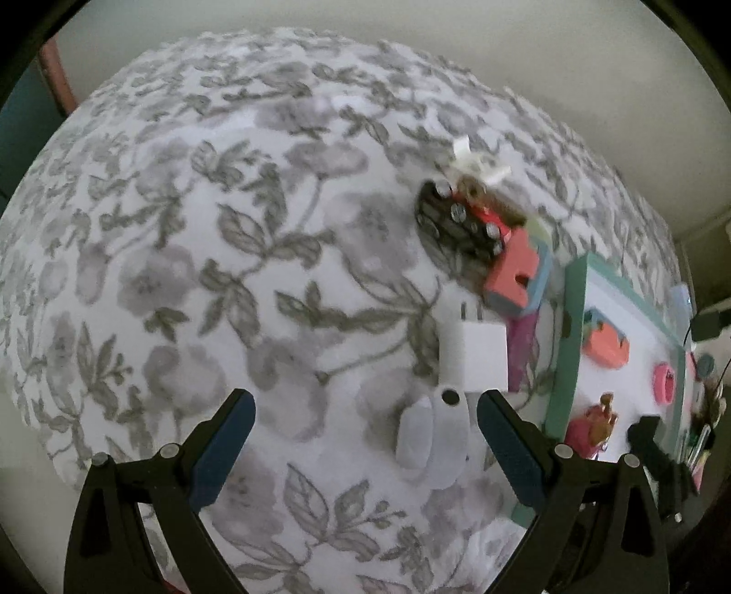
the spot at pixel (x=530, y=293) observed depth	7 in
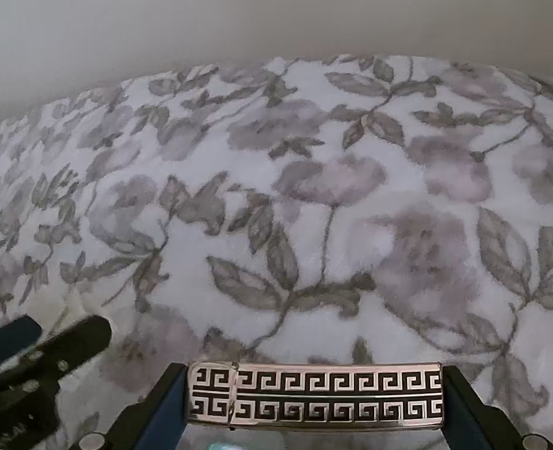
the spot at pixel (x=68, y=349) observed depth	5 in
